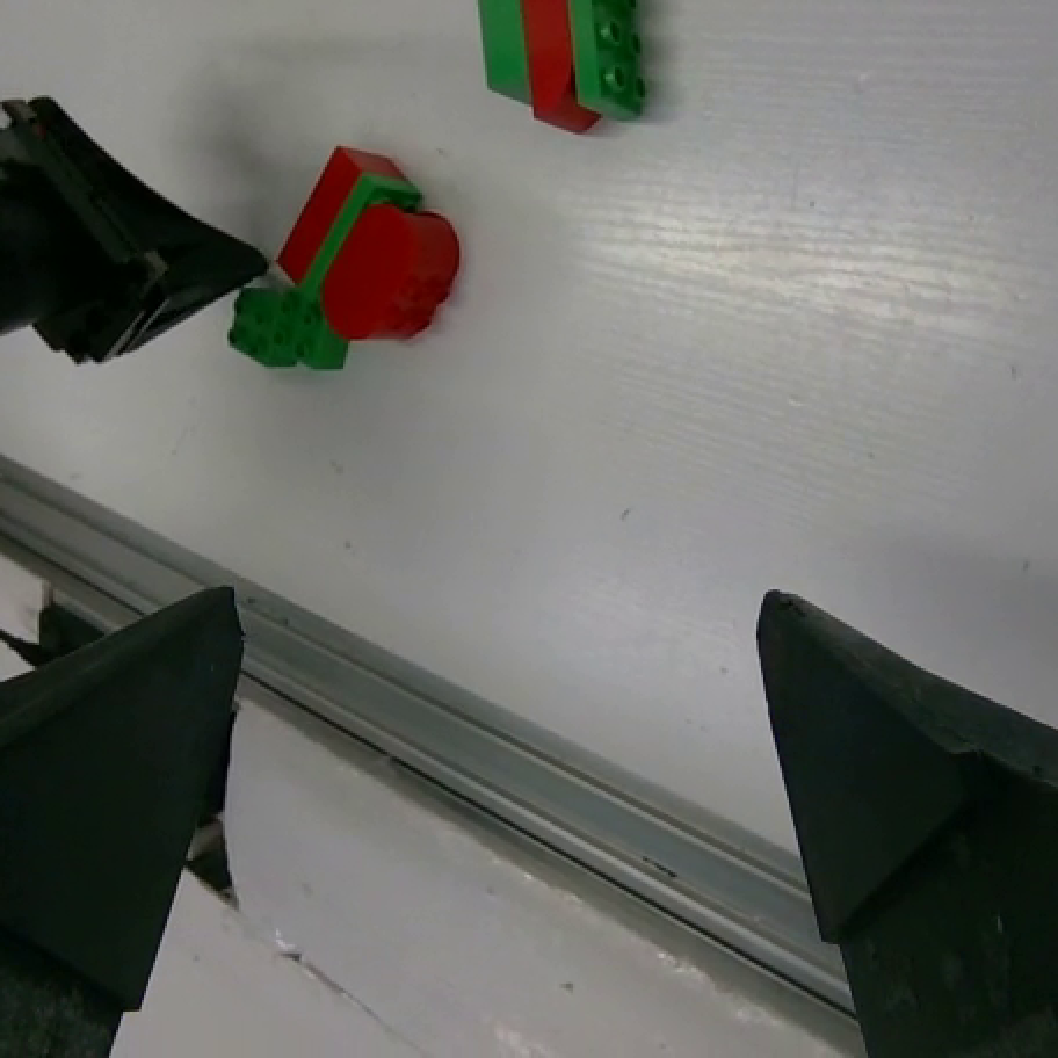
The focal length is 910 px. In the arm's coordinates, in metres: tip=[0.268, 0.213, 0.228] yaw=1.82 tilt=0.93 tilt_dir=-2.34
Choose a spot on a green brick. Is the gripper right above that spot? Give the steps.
Green brick: at (611, 42)
Spot straight below the gripper: (861, 492)
Error right in the picture ≈ -0.083 m
Error up in the picture ≈ 0.158 m
Picture right, in the arm's axes = (cos(yaw), sin(yaw)) = (cos(1.82), sin(1.82)) = (-0.247, 0.969)
Picture up, in the arm's axes = (-sin(yaw), cos(yaw)) = (-0.969, -0.247)
Move = error right * picture right + error up * picture up = -0.083 * (-0.247, 0.969) + 0.158 * (-0.969, -0.247) = (-0.133, -0.119) m
New position = tip + move = (0.268, 0.213) + (-0.133, -0.119) = (0.135, 0.094) m
Distance to move = sqrt((-0.133)^2 + (-0.119)^2) = 0.178 m
Lined up (within 0.02 m)? 0.178 >= 0.02, so no
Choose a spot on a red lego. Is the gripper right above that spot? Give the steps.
Red lego: at (395, 270)
Spot straight below the gripper: (861, 492)
Error right in the picture ≈ -0.185 m
Error up in the picture ≈ 0.085 m
Picture right, in the arm's axes = (cos(yaw), sin(yaw)) = (cos(1.82), sin(1.82)) = (-0.247, 0.969)
Picture up, in the arm's axes = (-sin(yaw), cos(yaw)) = (-0.969, -0.247)
Move = error right * picture right + error up * picture up = -0.185 * (-0.247, 0.969) + 0.085 * (-0.969, -0.247) = (-0.037, -0.200) m
New position = tip + move = (0.268, 0.213) + (-0.037, -0.200) = (0.231, 0.013) m
Distance to move = sqrt((-0.037)^2 + (-0.200)^2) = 0.203 m
Lined up (within 0.02 m)? 0.203 >= 0.02, so no
